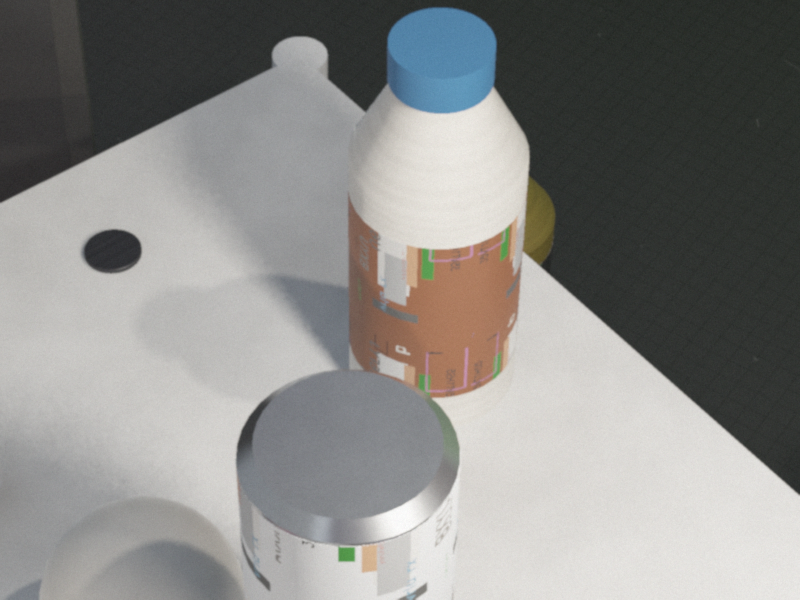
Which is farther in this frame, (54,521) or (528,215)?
(528,215)

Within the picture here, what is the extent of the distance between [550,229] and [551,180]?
0.554ft

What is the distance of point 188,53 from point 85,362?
2.036 feet

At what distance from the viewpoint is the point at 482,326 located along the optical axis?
681 mm

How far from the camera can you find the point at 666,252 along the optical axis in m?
1.220

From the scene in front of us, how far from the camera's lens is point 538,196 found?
1090mm

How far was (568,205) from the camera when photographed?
1244 mm

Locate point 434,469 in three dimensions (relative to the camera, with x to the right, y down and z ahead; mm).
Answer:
(8, 39, 528)

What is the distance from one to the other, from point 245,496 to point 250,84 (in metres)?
0.315

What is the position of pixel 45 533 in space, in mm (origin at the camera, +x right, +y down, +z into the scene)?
(-106, 70, 681)

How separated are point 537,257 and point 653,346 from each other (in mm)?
115

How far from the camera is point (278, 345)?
73.3cm

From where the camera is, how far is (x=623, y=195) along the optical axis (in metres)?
1.249

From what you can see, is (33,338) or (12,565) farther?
(33,338)

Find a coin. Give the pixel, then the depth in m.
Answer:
(113, 251), 0.758 m

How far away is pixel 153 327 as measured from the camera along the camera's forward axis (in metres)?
0.738

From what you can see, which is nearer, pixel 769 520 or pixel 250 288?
pixel 769 520

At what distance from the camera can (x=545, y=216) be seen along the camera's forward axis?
1.090 m
